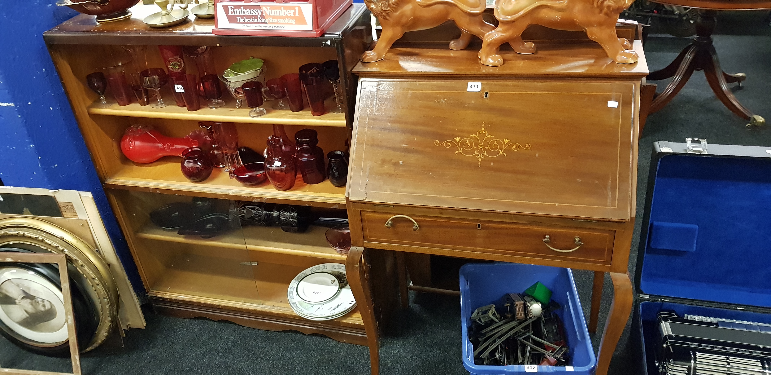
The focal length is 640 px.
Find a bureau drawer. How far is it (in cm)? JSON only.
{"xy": [488, 236], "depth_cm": 164.2}
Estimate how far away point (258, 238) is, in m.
2.182
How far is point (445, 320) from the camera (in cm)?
224.2
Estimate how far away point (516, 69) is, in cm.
162.9
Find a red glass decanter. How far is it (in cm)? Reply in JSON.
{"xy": [152, 144], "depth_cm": 210.2}
